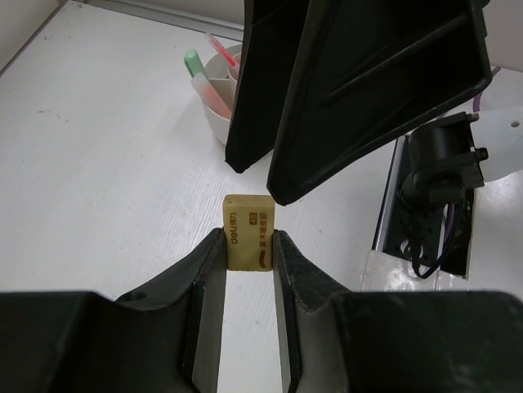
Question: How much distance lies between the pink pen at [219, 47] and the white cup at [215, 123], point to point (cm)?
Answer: About 10 cm.

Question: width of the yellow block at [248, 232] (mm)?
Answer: About 20 mm.

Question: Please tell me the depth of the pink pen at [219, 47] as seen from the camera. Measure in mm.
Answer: About 391 mm.

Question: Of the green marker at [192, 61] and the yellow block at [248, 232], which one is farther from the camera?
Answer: The green marker.

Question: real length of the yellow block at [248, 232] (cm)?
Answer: About 3 cm.

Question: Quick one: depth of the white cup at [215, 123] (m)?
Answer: About 0.45 m.

